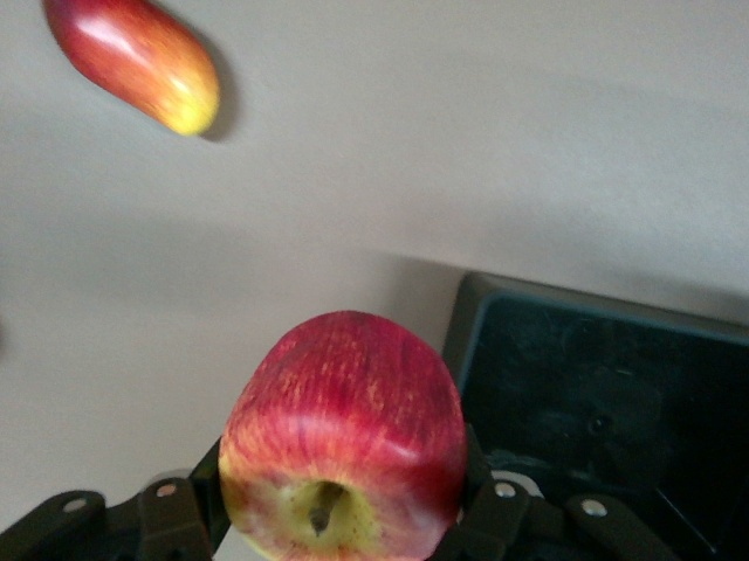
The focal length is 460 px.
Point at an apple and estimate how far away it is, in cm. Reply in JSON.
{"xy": [342, 456], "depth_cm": 10.7}
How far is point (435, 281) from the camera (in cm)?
37.0
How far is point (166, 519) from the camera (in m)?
0.099
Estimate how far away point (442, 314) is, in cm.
37.8
